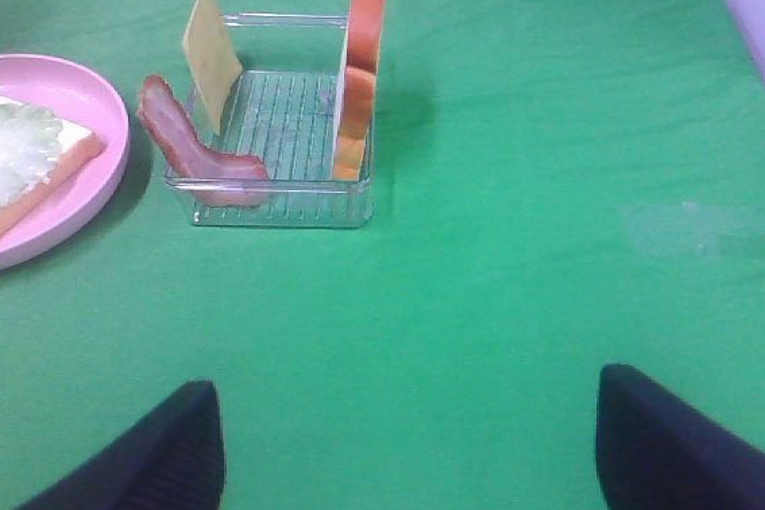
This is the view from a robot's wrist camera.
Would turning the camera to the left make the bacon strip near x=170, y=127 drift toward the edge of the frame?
no

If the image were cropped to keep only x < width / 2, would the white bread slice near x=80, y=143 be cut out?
no

